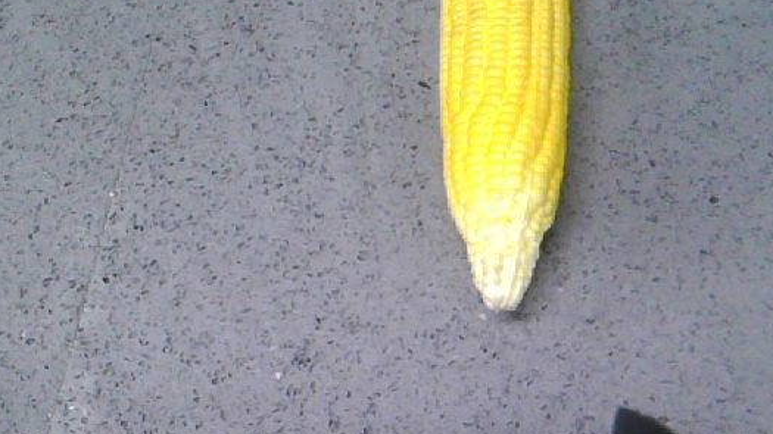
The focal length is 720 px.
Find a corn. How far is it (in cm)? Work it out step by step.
Pixel: (505, 6)
Endpoints: (443, 134), (564, 134)
Size in pixels = 564 − 443 = 121 px
Real size ≈ 4.3 cm
Depth = focal length × real size ÷ size in pixels = 720 × 4.3 ÷ 121 = 25.6 cm
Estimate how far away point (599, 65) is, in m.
0.32
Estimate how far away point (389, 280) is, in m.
0.27
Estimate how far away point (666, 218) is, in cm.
28.2
